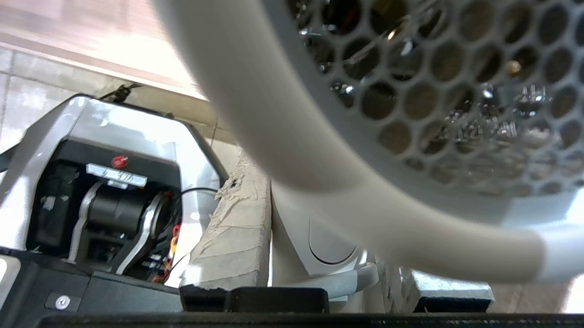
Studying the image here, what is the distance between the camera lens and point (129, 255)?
0.71m

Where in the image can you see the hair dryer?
(319,137)
